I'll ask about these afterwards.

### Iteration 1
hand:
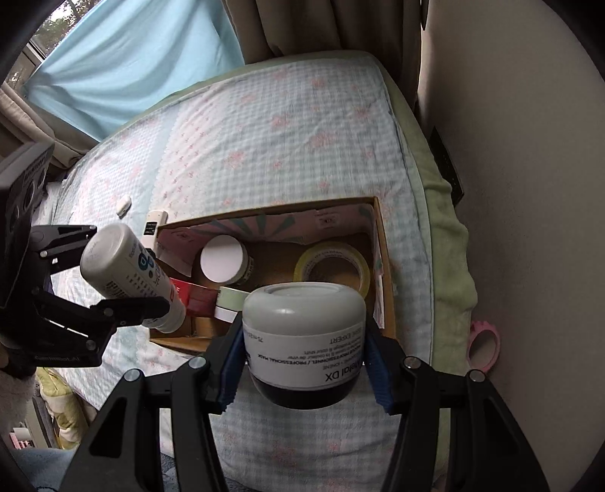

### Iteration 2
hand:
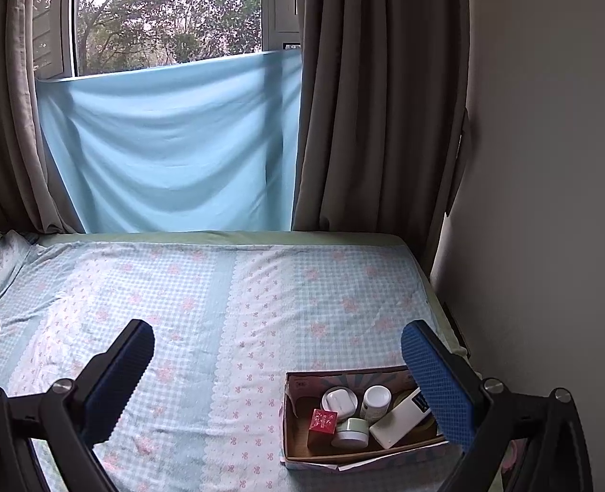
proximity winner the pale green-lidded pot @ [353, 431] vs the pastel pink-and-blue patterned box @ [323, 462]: the pastel pink-and-blue patterned box
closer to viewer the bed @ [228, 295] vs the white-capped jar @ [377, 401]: the white-capped jar
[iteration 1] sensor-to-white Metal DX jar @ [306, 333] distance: 0.077m
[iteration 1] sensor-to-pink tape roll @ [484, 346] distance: 0.333m
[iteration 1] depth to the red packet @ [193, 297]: 0.264m
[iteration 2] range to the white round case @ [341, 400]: 0.483m
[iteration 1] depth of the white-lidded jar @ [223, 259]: 0.310m
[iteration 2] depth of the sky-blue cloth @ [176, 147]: 1.055m
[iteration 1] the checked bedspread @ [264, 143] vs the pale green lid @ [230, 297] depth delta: 0.127m
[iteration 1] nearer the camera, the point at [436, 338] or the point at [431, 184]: the point at [436, 338]
